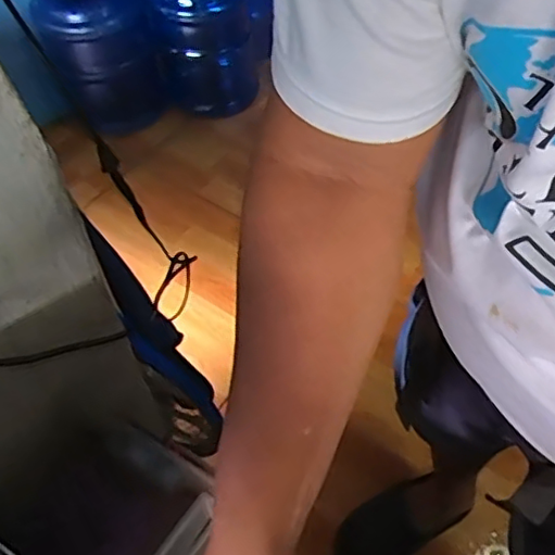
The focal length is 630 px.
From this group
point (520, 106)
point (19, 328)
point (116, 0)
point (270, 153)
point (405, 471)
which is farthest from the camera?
point (116, 0)

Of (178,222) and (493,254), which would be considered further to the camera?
(178,222)

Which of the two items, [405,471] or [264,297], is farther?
[405,471]

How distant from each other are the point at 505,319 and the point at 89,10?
153.7 cm

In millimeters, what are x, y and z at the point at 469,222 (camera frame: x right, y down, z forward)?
(104, -30, 331)

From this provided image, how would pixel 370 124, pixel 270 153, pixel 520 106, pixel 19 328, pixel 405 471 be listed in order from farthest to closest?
pixel 405 471
pixel 19 328
pixel 270 153
pixel 370 124
pixel 520 106

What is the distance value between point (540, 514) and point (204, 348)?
1.033 metres

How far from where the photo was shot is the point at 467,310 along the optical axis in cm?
34.5

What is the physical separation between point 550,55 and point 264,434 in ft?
0.758

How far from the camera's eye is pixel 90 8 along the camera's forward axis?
1.556m

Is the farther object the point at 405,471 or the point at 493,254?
the point at 405,471

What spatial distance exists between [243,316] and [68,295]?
0.622ft

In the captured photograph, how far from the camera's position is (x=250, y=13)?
5.634 feet

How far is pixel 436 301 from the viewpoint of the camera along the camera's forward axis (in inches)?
15.77

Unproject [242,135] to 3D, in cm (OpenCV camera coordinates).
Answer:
(-10.0, -42.0, 183.4)

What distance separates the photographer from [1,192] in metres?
0.383

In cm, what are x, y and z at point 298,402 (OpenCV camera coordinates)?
(1.2, 6.4, 34.1)

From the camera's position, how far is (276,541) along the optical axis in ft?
1.156

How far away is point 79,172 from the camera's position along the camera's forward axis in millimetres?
1858

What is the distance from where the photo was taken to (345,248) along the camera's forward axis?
1.097 feet

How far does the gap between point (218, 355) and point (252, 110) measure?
0.807 metres

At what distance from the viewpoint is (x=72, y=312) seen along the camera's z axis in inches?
19.71

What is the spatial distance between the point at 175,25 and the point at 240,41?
8.32 inches
